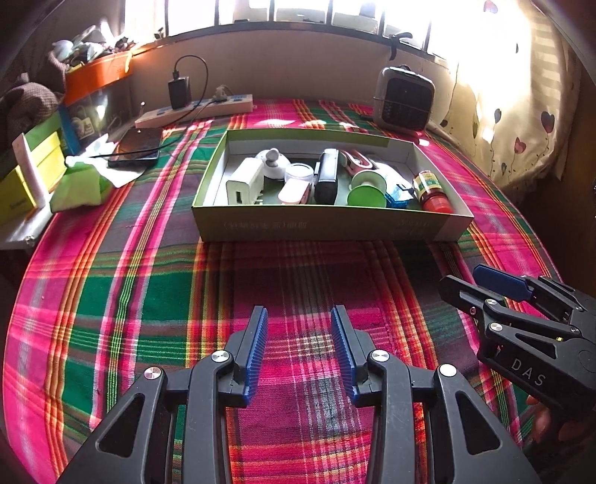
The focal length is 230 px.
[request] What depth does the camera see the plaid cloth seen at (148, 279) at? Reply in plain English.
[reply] Relative to the camera, the plaid cloth seen at (148, 279) sits at a depth of 145 millimeters.
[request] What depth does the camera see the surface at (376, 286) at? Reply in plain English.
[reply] Relative to the camera, the surface at (376, 286) sits at a depth of 157 millimeters.
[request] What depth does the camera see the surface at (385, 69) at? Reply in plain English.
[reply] Relative to the camera, the surface at (385, 69) sits at a depth of 301 millimeters.
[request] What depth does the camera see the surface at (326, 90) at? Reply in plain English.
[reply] Relative to the camera, the surface at (326, 90) sits at a depth of 478 millimeters.
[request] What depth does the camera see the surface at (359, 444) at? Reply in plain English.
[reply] Relative to the camera, the surface at (359, 444) sits at a depth of 90 millimeters.
